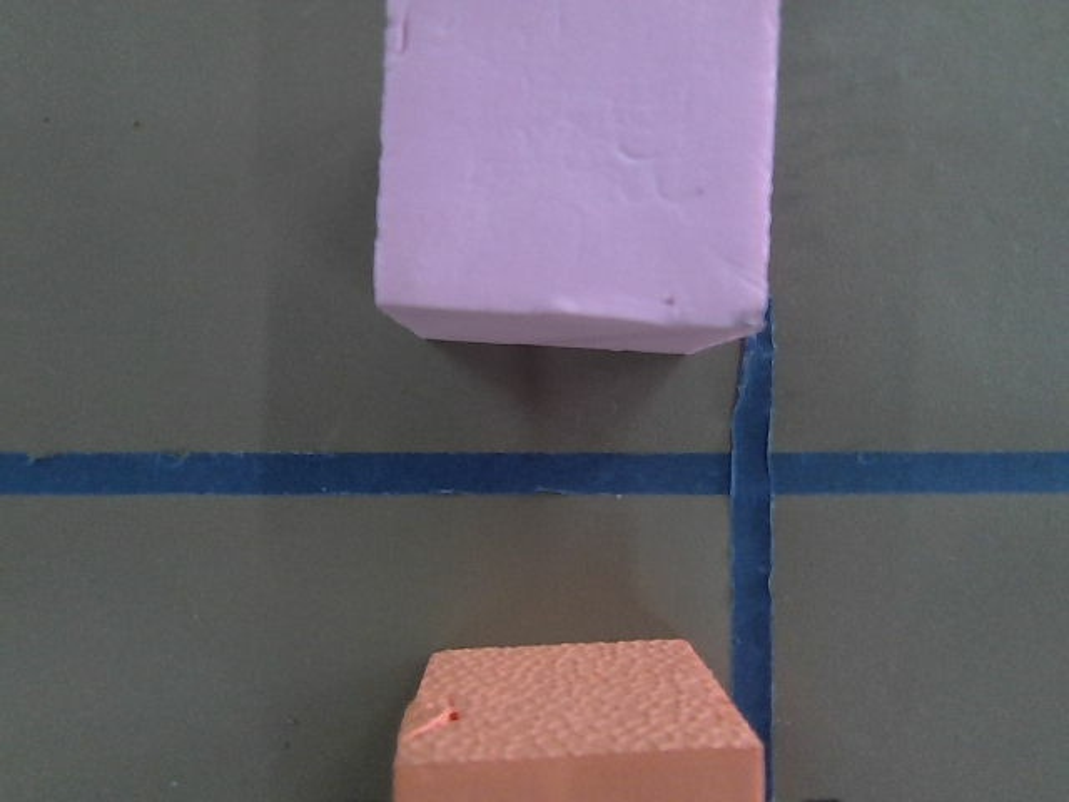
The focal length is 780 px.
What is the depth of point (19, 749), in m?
0.177
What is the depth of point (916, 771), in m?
0.181
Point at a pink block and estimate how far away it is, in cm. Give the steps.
Pixel: (577, 184)
Edges: (381, 162), (770, 178)
Apparent span = sqrt((770 - 381)**2 + (178 - 162)**2) = 389 px
Real span ~ 6.1 cm
Depth = focal length * real span / apparent span = 780 * 6.1 / 389 = 12.2 cm
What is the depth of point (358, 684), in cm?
17.9
